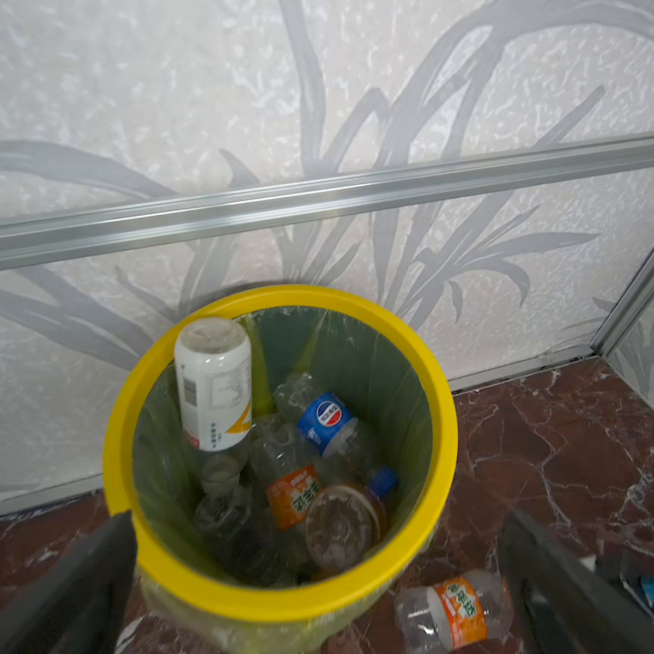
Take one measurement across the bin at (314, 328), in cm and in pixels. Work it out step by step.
Actual span ~ 26.2 cm
Opposite edges: (150, 349), (398, 575)
Span in pixels = sqrt((398 - 150)**2 + (575 - 349)**2) = 336 px
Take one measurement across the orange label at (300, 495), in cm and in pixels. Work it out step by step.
Actual span ~ 5.2 cm
Opposite edges: (271, 509), (320, 487)
Span in pixels = sqrt((320 - 271)**2 + (509 - 487)**2) = 54 px
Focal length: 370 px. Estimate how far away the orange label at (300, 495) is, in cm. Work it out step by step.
Distance = focal length * actual span / span in pixels = 370 * 5.2 / 54 = 35.6 cm
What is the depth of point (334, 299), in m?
0.387
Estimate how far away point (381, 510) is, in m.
0.315
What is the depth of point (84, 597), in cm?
7.5
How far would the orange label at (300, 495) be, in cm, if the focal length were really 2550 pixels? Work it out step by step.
Distance = focal length * actual span / span in pixels = 2550 * 5.2 / 54 = 245.6 cm
